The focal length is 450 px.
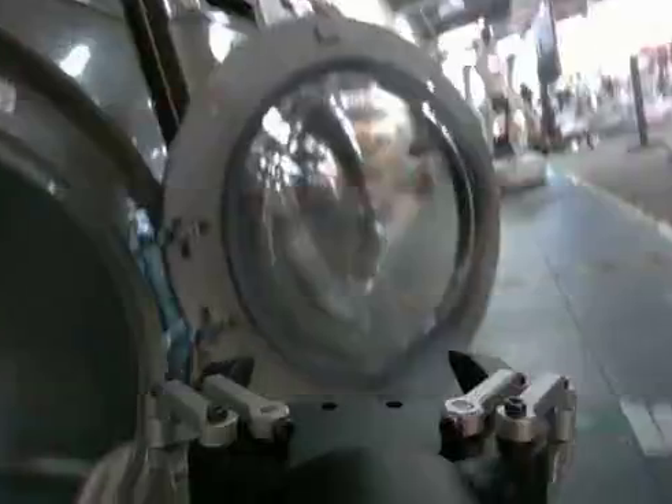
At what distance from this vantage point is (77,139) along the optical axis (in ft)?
1.453

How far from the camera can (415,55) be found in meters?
0.648

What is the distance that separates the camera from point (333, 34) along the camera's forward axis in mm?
592

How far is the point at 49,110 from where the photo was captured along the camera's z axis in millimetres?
420

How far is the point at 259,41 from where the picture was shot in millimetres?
545

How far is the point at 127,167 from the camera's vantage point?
0.482 m
